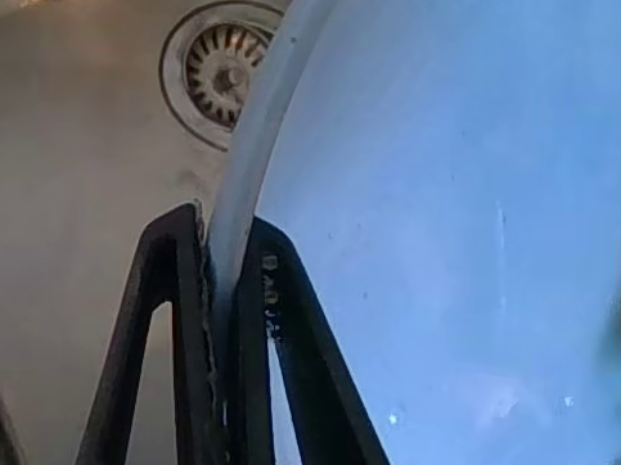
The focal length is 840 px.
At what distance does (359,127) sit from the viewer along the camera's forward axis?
147 millimetres

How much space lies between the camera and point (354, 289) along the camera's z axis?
15.8 centimetres

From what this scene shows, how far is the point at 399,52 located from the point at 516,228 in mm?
52

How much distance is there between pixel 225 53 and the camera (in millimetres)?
602

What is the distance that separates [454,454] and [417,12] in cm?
9.6

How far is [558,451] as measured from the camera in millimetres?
211

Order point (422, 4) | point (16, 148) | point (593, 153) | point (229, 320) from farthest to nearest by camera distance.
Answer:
point (16, 148), point (593, 153), point (422, 4), point (229, 320)

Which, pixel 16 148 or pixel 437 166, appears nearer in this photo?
pixel 437 166

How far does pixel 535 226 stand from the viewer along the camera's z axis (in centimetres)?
18.4

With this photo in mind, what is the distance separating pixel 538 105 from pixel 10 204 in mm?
405

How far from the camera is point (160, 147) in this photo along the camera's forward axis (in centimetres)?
55.8

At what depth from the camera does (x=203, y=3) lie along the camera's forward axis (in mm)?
611

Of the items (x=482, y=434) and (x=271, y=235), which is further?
(x=482, y=434)

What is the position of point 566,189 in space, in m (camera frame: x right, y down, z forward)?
(0.050, -0.009, 0.185)

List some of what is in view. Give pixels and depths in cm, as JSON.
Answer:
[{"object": "drain strainer", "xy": [217, 63], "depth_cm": 59.7}]

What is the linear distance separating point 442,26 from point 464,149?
0.081 feet

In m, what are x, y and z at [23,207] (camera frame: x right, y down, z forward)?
(-0.180, -0.017, 0.510)

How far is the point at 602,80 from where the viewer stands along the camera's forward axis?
0.594 feet
